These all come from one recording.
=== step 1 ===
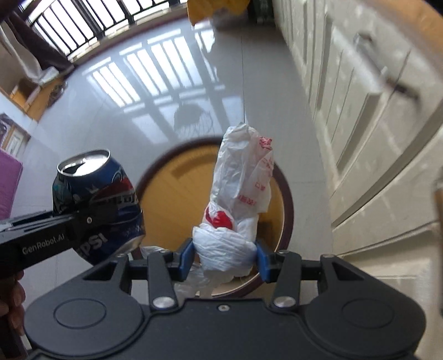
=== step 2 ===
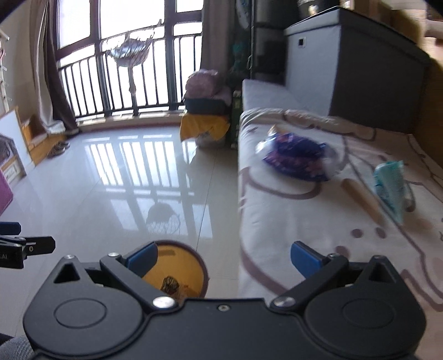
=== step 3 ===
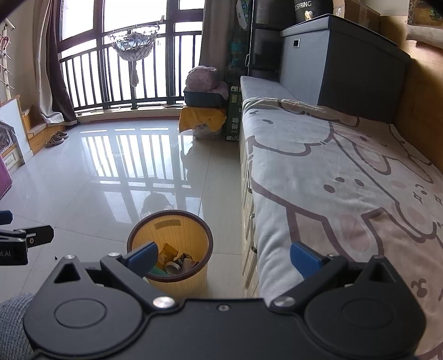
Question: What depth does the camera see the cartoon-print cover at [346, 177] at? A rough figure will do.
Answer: approx. 32 centimeters

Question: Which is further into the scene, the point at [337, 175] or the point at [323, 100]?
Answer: the point at [323, 100]

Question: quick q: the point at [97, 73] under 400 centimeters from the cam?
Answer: yes

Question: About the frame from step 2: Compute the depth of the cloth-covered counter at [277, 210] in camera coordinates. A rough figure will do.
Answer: approx. 25 centimeters

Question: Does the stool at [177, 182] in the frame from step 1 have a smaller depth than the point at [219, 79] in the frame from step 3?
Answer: yes

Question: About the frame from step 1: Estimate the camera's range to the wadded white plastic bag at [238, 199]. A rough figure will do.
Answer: approx. 14 centimeters

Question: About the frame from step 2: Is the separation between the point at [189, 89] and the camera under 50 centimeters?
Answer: no

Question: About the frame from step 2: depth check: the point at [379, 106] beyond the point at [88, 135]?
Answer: no

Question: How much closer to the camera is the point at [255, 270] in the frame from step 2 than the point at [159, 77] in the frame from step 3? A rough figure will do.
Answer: 161 centimeters

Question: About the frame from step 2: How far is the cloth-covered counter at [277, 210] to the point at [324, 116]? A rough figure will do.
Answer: approx. 39 centimeters

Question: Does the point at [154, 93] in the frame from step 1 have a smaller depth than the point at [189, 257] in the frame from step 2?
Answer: no

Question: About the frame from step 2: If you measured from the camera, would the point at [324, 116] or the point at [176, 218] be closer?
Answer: the point at [324, 116]

